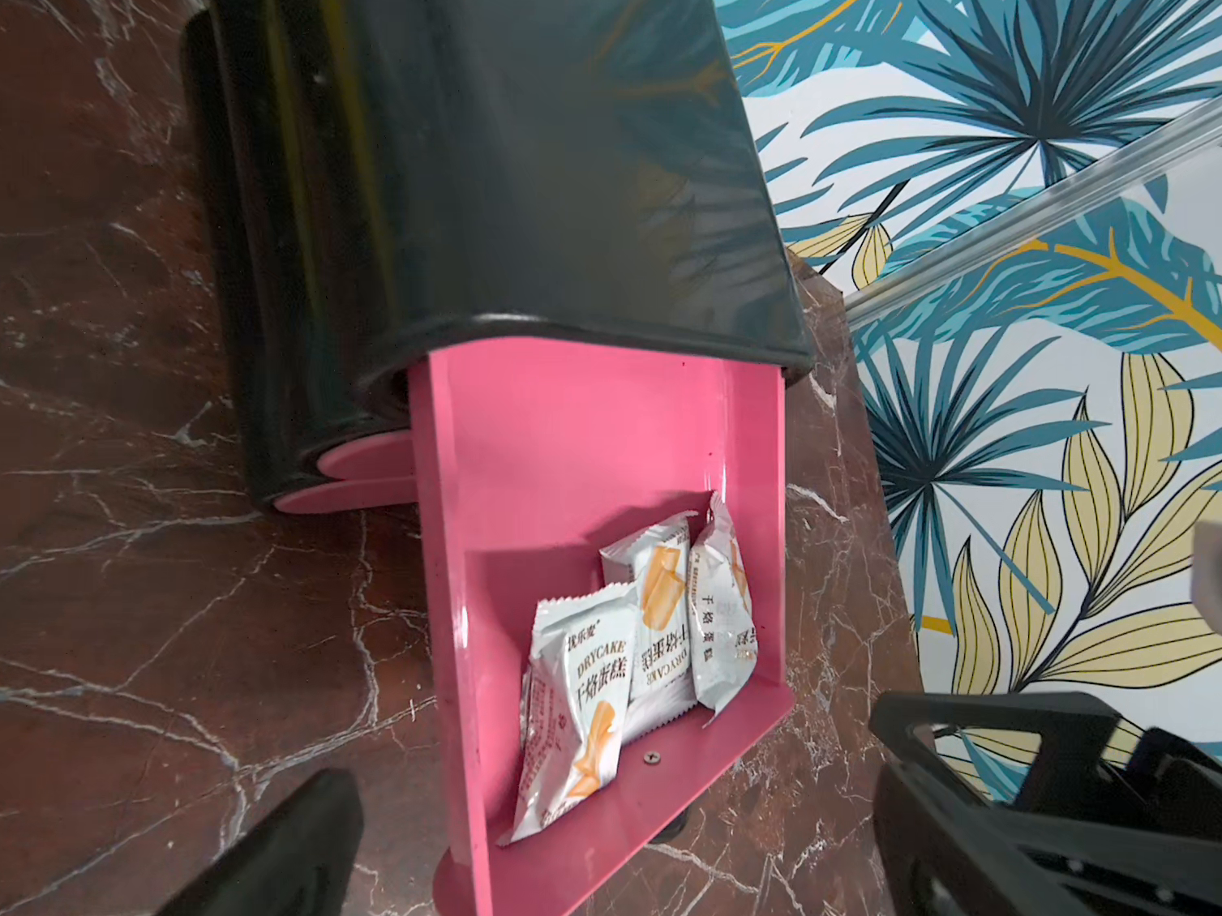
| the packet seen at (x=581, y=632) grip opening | 36 millimeters |
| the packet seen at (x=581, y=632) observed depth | 172 millimeters |
